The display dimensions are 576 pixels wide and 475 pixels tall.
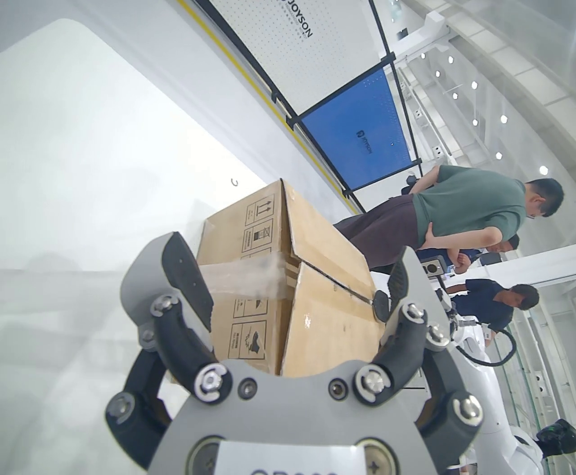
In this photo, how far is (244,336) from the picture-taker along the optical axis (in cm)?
20.4

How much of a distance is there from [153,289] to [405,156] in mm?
3295

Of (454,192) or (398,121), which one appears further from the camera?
(398,121)

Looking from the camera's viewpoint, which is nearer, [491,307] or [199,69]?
[199,69]

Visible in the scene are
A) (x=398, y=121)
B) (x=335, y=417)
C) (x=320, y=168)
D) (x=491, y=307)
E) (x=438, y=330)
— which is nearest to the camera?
(x=335, y=417)

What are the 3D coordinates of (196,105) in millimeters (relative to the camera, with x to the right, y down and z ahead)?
(-585, -803, 1265)

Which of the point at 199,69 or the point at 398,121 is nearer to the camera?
the point at 199,69

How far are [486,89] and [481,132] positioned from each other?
88.0cm

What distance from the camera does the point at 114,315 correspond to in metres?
0.223

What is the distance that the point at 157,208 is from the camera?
0.299 meters

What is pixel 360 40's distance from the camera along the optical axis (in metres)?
1.706

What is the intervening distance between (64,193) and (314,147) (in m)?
2.766

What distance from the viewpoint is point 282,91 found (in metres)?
2.084

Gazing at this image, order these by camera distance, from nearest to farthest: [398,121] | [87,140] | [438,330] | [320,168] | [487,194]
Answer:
[438,330], [87,140], [487,194], [398,121], [320,168]

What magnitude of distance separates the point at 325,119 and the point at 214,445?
2696mm

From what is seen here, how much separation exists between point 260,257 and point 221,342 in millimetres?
98

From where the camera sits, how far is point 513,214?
1.002 meters

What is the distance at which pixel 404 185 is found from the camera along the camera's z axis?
10.726 ft

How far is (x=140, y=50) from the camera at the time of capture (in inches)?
40.07

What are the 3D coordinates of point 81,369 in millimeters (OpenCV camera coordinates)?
(-201, 124, 188)

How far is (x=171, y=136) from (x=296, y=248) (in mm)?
301

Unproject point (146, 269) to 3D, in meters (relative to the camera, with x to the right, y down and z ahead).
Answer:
(-0.055, 0.012, 0.079)

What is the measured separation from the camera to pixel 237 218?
0.979ft
